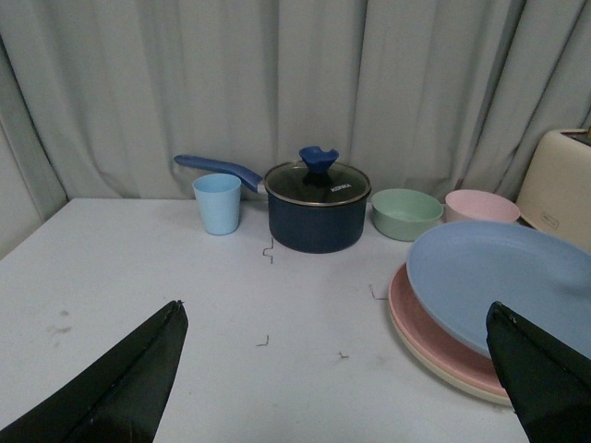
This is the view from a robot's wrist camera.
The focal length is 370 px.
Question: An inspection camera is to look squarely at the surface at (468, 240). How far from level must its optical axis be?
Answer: 36 deg

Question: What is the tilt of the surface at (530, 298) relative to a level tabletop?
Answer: 41 deg

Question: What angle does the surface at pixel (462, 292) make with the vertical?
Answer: 65 deg

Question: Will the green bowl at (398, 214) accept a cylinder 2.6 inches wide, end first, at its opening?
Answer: yes

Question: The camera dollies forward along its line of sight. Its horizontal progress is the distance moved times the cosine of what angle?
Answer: 30 deg

